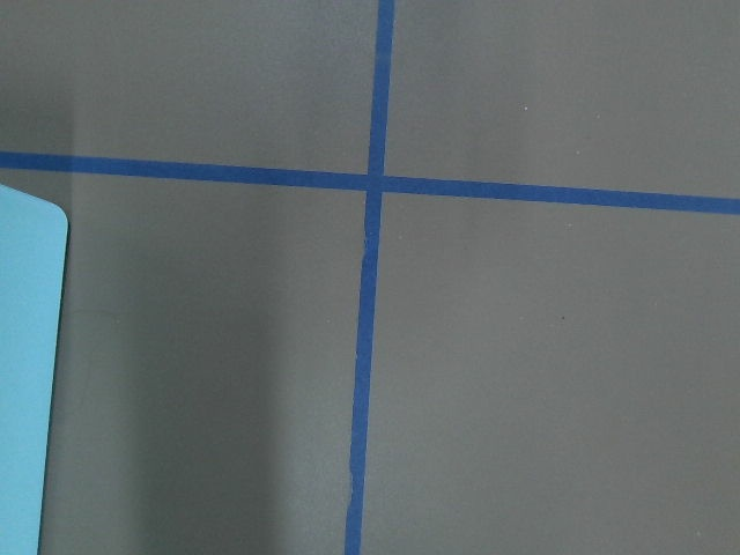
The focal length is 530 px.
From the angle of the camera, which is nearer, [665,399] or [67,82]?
[67,82]

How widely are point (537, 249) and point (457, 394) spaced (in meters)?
0.110

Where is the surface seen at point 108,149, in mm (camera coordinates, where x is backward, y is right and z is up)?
(-340, -167, 80)

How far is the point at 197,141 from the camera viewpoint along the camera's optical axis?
0.342 metres

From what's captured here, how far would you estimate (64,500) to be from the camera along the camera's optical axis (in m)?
0.344

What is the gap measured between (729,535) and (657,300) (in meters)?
0.172

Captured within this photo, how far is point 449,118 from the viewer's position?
1.147 ft

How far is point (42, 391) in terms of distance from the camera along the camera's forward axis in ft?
1.055

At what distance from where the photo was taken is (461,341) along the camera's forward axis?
1.160 ft

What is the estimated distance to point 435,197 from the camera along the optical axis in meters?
0.350

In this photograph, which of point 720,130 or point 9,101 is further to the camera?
point 720,130

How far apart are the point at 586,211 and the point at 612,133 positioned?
0.054 m

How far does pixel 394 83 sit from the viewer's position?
347 millimetres

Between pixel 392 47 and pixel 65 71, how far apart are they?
20.9 centimetres

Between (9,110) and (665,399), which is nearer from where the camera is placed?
(9,110)

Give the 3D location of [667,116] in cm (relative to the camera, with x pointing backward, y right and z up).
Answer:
(-35.6, 19.9, 10.7)

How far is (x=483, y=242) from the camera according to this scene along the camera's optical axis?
35.3 cm

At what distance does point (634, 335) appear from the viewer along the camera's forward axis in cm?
35.9

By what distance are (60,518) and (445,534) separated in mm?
252

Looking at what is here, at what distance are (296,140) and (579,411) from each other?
0.853 ft

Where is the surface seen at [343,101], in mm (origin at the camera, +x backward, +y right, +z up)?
(-346, -17, 113)
